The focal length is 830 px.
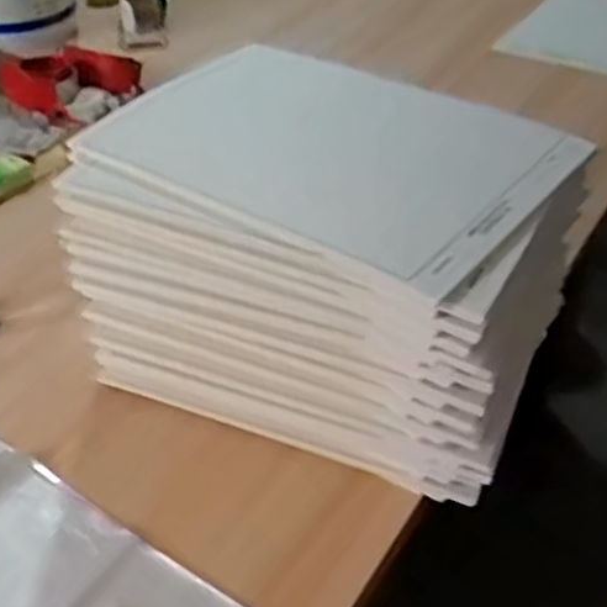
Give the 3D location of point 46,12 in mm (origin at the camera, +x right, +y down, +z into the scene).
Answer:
(-441, -497, 1420)

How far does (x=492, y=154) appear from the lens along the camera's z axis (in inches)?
30.58

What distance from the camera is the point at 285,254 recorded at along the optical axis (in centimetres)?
60.9

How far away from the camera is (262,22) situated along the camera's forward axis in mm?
1624

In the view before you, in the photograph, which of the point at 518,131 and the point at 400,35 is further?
the point at 400,35

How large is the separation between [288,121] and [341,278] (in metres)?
0.327

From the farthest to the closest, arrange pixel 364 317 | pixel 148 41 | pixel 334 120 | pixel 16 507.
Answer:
pixel 148 41
pixel 334 120
pixel 16 507
pixel 364 317

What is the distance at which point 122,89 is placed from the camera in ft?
4.251

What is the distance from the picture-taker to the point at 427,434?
2.141 ft

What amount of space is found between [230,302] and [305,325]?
69 millimetres

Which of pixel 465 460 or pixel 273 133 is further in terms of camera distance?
pixel 273 133

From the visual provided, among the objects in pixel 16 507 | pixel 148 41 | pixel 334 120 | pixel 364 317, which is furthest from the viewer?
pixel 148 41

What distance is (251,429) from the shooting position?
752 millimetres

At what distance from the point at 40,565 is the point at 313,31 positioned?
1.210m

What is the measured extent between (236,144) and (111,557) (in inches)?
18.16

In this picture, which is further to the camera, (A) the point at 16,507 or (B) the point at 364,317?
(A) the point at 16,507

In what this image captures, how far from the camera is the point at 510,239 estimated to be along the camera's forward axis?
631 mm

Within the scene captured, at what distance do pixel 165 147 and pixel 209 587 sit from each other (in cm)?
50.0

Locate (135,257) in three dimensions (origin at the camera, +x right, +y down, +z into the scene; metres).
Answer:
(-0.141, -0.039, 0.690)

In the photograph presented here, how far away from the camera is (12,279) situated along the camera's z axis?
2.974ft

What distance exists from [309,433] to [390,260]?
0.884 ft

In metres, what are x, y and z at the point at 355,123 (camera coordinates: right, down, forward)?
(0.052, -0.178, 0.835)

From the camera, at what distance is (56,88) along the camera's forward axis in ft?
4.073
